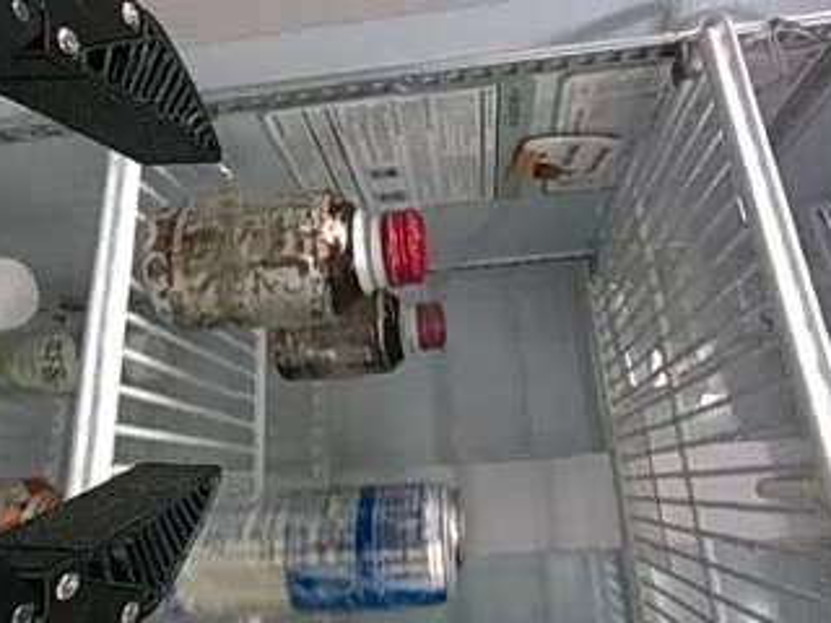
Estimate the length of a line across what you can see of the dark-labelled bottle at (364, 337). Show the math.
True size ≈ 12.8 cm
Endpoints: (280, 369), (443, 309)
Size in pixels = √((443 − 280)² + (369 − 309)²) = 174 px
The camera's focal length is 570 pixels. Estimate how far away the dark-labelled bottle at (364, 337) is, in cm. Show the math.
Depth = focal length × true size / size in pixels = 570 × 12.8 / 174 = 41.9 cm
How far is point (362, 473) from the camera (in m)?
0.540
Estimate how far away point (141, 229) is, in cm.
26.5
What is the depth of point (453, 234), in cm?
50.1
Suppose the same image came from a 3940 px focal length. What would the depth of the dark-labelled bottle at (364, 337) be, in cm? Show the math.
Depth = focal length × true size / size in pixels = 3940 × 12.8 / 174 = 289.8 cm
